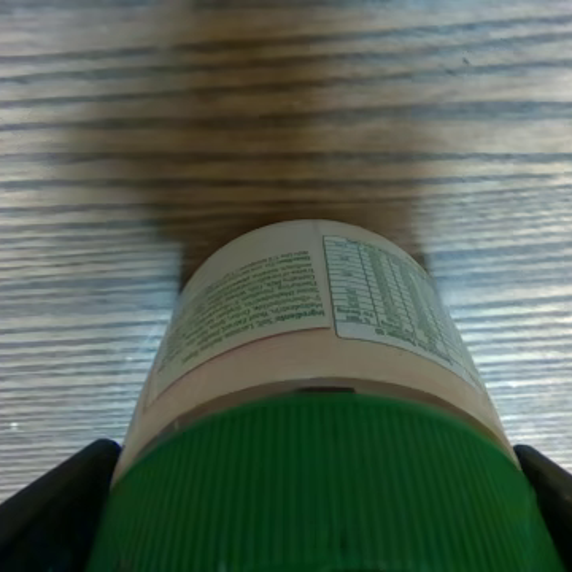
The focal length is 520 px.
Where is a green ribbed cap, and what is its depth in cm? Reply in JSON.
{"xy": [312, 482], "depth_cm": 6.0}
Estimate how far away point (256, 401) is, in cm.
7.1
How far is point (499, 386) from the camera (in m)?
0.148
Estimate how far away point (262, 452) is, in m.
0.064
